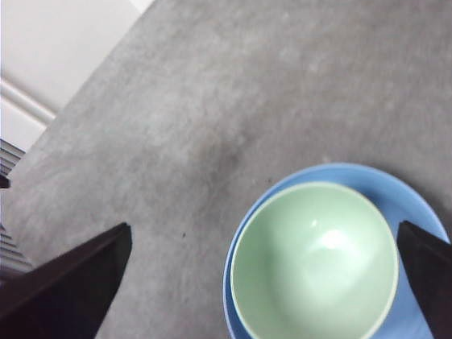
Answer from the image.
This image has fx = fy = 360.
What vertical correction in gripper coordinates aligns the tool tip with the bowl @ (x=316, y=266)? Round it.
The up/down move of the end effector in its own frame that lines it up with the bowl @ (x=316, y=266) is 0.15 m down.
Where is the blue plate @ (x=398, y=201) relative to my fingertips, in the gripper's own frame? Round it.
It's 0.12 m to the right, 0.09 m down and 0.18 m forward.
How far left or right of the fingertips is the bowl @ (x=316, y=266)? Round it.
Estimate: 0.05 m to the right.
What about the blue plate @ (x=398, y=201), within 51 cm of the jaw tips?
Yes
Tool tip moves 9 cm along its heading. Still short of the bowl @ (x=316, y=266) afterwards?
Yes
